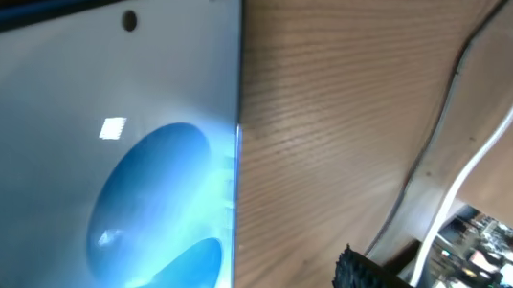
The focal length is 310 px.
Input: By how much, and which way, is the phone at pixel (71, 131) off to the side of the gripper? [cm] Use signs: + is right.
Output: -3.1
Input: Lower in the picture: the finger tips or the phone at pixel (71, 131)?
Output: the finger tips
